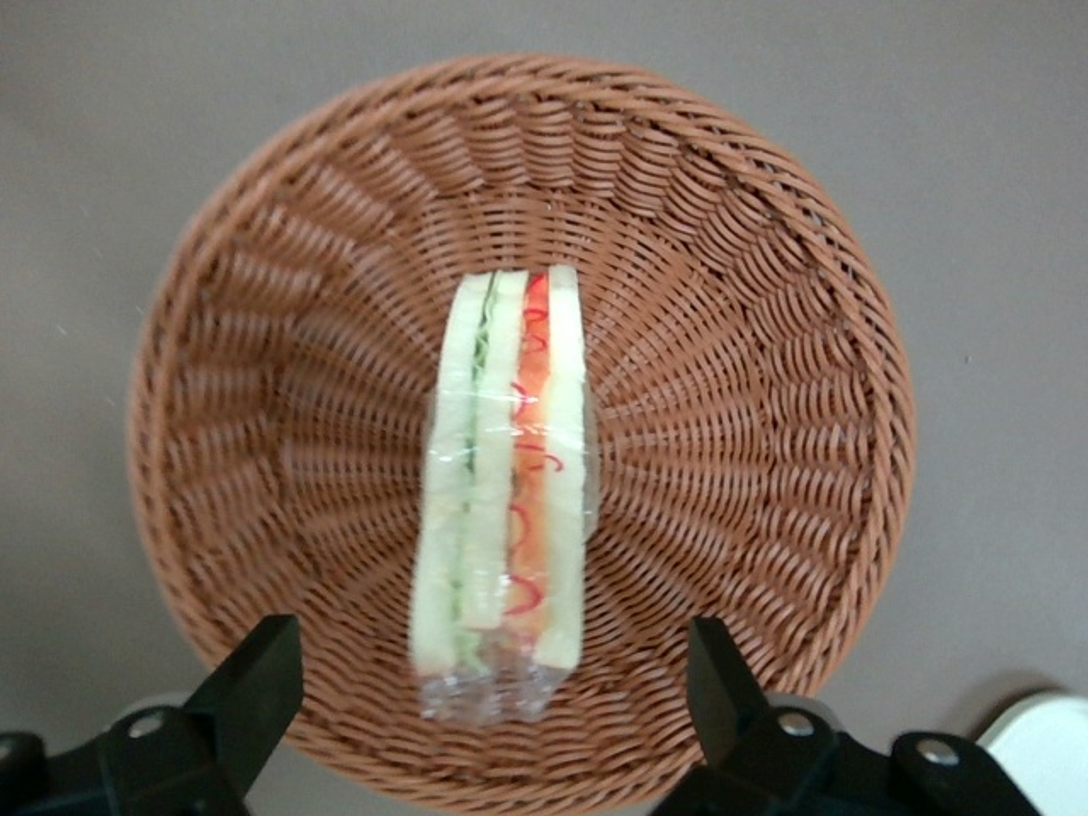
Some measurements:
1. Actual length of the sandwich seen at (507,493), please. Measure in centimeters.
15 centimeters or so.
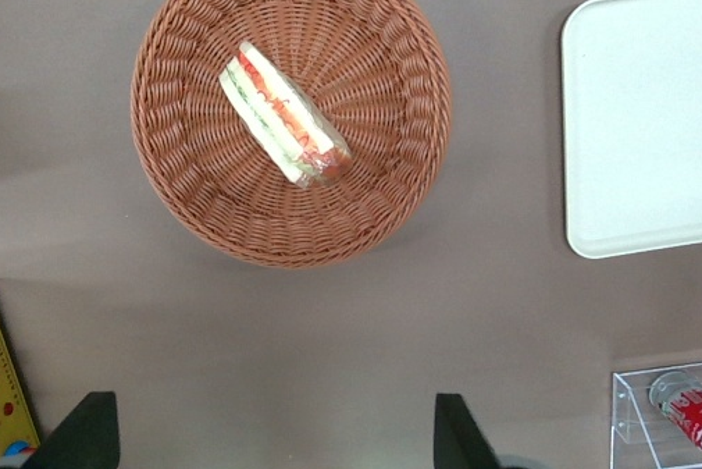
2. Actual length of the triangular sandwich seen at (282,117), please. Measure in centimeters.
15 centimeters or so.
